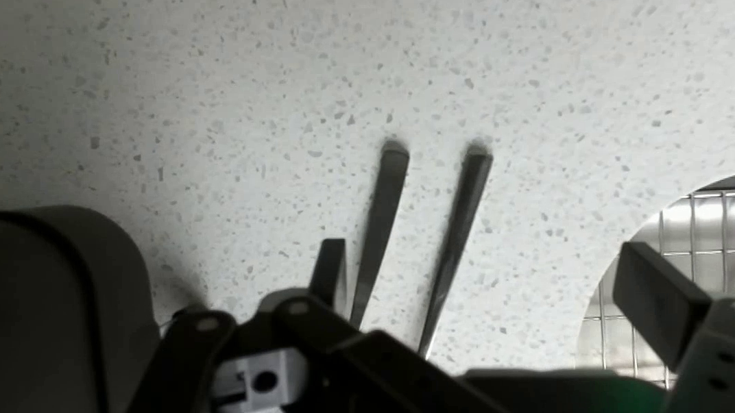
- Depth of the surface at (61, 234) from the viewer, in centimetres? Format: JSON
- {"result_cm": 14.9}
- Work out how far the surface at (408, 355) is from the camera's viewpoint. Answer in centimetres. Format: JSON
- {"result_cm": 9.1}
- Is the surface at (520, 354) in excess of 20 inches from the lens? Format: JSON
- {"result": false}
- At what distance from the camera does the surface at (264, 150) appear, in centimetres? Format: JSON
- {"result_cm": 22.8}
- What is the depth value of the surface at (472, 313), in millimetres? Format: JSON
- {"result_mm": 225}
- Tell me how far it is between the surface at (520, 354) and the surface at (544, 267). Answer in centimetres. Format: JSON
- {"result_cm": 4.1}
